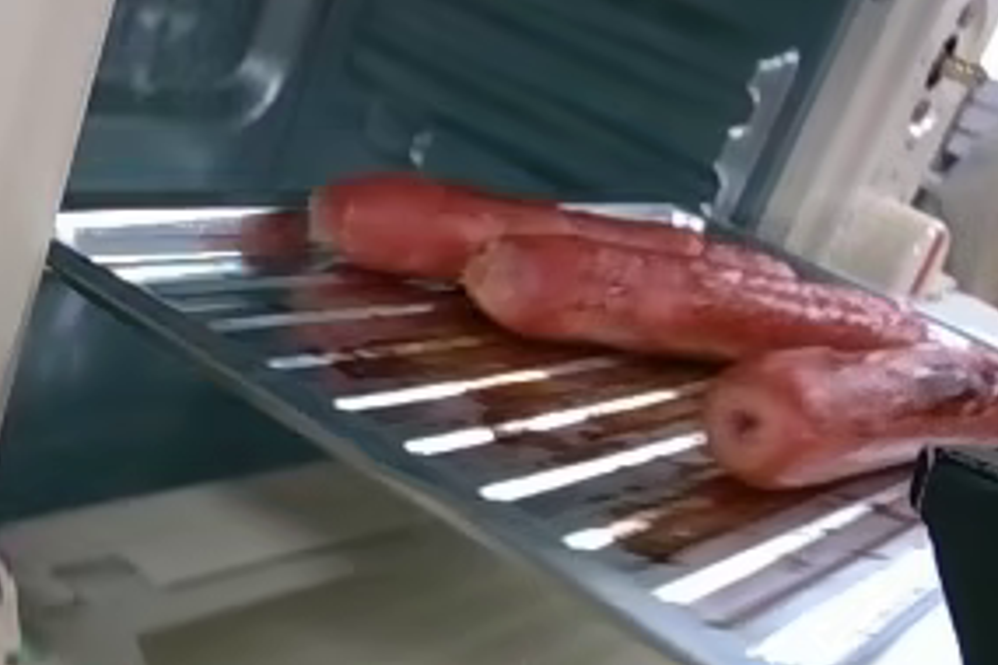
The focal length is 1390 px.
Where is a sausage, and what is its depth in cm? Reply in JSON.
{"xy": [793, 418], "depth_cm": 22.7}
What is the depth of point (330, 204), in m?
0.274
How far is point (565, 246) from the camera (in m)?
0.266
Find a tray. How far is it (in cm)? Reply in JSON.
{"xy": [558, 453], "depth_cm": 21.4}
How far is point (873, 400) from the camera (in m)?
0.239
